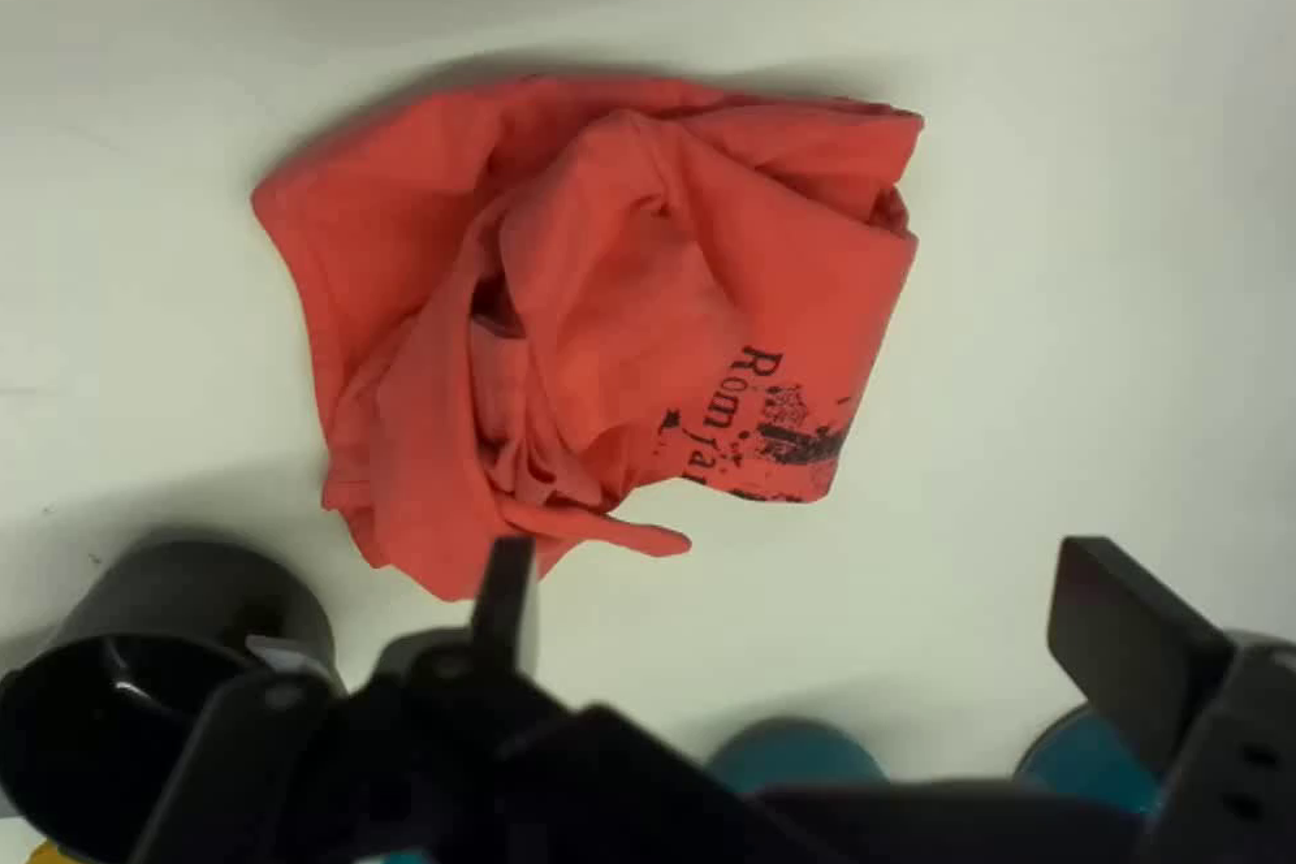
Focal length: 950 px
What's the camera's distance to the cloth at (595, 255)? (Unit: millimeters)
Approx. 326 mm.
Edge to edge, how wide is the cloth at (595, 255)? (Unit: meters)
Approx. 0.23 m.
